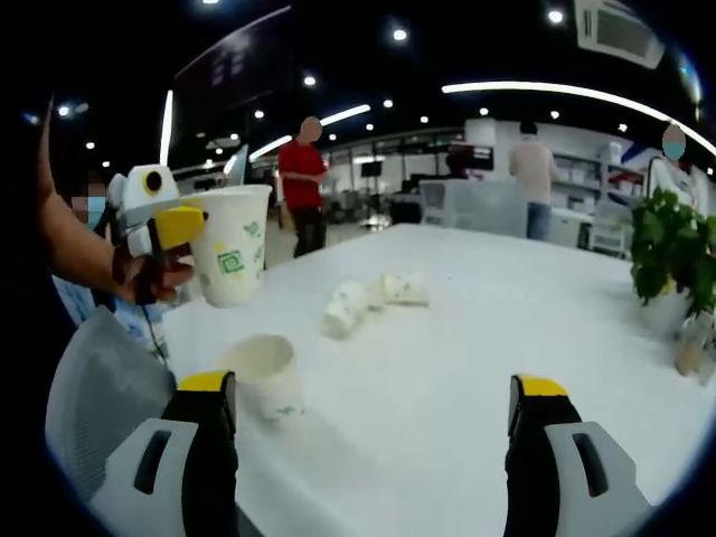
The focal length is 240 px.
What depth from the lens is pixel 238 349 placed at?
20.7 centimetres

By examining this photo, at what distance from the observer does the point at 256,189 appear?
0.139 metres

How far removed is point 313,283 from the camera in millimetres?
596

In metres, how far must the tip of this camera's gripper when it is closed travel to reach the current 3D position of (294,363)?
0.106

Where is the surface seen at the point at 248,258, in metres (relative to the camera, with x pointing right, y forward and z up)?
(-0.082, 0.147, 0.009)

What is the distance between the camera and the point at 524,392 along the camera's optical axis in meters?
0.085

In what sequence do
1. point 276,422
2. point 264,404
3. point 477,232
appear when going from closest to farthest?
point 264,404 < point 276,422 < point 477,232

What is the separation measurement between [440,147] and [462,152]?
273.3 cm

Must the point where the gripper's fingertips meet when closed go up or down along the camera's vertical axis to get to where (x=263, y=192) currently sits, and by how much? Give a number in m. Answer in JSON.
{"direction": "up", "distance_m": 0.107}

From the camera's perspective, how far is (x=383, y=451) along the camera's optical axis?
18.4cm

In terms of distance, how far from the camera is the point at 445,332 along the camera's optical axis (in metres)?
0.366

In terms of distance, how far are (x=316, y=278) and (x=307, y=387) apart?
383 mm

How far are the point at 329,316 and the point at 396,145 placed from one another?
5896 millimetres

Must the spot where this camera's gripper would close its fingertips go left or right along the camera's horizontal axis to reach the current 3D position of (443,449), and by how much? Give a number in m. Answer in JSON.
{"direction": "right", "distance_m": 0.062}

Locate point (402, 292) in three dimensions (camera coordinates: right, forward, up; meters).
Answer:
(0.061, 0.441, -0.039)

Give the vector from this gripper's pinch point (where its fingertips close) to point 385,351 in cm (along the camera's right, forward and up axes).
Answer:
(1.2, 20.9, -6.3)

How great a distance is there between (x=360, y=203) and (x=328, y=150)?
171.8 cm

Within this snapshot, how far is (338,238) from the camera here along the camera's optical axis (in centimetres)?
436.5

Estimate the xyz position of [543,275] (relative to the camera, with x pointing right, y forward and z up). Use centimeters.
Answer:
(48.9, 54.1, -1.1)

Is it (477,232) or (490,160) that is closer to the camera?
(477,232)

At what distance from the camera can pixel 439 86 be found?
3.096 meters

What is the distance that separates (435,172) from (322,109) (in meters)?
2.950

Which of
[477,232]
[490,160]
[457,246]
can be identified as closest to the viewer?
[457,246]

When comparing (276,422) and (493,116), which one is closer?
(276,422)

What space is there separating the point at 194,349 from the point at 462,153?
3.169m

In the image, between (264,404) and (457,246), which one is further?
(457,246)

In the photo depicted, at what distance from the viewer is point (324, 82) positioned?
285.3 centimetres
